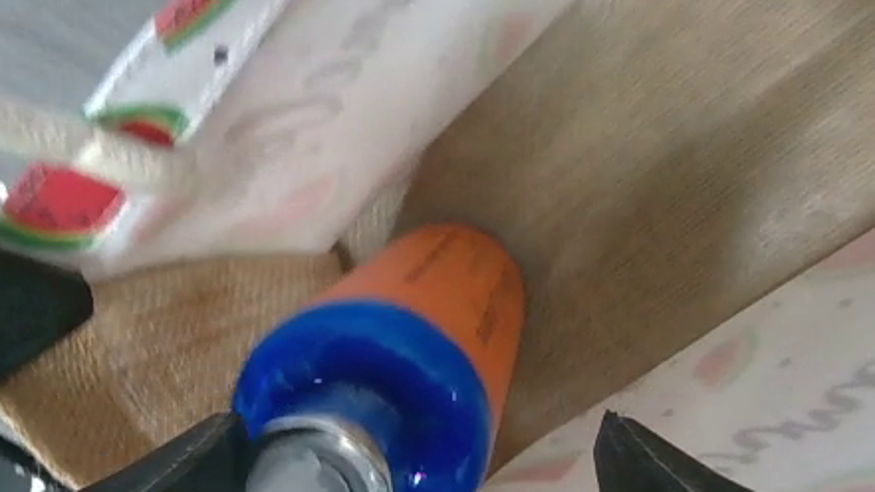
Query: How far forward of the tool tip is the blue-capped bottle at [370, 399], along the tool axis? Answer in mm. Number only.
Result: 6
